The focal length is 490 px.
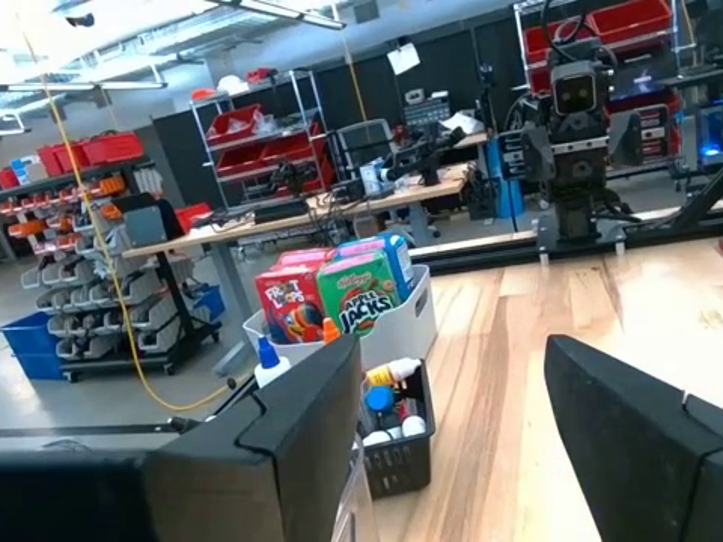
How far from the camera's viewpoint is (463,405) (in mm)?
430

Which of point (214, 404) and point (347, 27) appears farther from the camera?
point (347, 27)

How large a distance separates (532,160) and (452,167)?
6.475 ft

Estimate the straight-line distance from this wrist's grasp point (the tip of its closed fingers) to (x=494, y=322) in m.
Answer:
0.482

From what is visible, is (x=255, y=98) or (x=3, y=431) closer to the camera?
(x=3, y=431)

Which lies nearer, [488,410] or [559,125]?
[488,410]

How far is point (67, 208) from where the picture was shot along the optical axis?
2.927 m

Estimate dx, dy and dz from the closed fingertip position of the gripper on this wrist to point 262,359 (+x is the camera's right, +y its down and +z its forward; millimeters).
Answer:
(-96, 48, 275)

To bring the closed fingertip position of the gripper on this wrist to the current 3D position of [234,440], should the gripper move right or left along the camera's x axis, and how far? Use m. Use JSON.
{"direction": "left", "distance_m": 0.038}

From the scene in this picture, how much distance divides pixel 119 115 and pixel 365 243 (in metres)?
5.395

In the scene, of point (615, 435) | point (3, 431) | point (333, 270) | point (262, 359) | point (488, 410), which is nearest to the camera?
point (615, 435)

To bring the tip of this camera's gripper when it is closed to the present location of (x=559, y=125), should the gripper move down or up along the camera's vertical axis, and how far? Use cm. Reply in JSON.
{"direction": "up", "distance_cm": 18.6}

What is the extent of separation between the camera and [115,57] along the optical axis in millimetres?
5008

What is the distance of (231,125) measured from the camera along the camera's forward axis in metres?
4.887

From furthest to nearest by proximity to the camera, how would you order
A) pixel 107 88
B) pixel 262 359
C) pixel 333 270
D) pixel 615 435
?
pixel 107 88, pixel 333 270, pixel 262 359, pixel 615 435

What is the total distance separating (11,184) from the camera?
303.7cm

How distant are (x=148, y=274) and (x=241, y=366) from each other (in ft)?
2.611

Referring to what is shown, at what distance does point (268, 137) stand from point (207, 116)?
0.754m

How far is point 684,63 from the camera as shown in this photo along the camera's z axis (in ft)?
11.797

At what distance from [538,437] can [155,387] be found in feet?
9.478

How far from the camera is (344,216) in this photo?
7.275 feet

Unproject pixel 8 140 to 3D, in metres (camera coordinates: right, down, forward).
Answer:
(-3.489, -1.294, 5.205)

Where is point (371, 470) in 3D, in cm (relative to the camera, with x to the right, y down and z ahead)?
(0.7, 13.8, 33.7)

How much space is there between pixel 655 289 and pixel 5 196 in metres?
3.494

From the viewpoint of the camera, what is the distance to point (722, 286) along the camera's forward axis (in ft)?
1.627

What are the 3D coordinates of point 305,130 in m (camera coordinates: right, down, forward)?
(-0.521, -1.331, 4.697)

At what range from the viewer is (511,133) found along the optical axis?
0.551m
